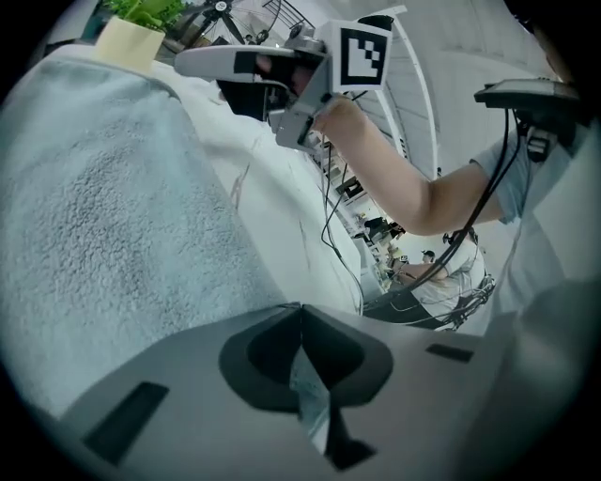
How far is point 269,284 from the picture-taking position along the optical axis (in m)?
0.130

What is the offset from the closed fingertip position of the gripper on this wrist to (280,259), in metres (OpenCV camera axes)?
(-0.030, -0.028, 0.049)

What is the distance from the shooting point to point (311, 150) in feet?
0.576

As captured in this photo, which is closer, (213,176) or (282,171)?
(213,176)

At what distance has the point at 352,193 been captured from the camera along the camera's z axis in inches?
94.04

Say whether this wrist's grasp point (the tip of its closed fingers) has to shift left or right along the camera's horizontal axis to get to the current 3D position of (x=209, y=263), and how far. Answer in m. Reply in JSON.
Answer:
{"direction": "left", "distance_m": 0.084}

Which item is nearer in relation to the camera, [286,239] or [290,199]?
[286,239]

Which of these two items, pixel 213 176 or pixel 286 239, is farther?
pixel 286 239

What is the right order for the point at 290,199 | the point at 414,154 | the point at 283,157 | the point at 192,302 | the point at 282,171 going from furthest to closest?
1. the point at 414,154
2. the point at 283,157
3. the point at 282,171
4. the point at 290,199
5. the point at 192,302

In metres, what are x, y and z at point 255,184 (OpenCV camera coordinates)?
(-0.063, -0.076, 0.192)

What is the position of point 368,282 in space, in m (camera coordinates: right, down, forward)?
(0.598, 0.392, 1.129)

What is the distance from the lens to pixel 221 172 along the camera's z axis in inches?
5.60

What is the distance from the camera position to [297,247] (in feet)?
0.654

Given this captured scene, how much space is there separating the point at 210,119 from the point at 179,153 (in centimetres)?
13.6

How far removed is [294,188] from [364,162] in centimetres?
16.7

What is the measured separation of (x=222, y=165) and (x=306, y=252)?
165 mm

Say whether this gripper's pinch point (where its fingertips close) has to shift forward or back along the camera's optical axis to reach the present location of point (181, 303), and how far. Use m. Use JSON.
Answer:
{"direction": "back", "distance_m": 0.048}

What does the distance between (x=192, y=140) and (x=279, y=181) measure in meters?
0.163

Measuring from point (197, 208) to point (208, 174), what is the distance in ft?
0.139

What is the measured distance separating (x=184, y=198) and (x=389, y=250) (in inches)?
131.49

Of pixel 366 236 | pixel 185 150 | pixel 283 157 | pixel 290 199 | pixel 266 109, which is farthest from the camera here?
pixel 366 236

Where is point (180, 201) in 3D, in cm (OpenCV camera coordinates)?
(-9.1, -2.7, 8.8)

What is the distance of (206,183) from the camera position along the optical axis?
0.413 ft

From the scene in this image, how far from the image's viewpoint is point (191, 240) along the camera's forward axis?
102 mm

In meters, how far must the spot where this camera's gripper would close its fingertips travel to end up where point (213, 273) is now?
0.083

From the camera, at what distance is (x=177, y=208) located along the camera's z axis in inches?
3.32

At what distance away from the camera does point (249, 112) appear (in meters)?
0.143
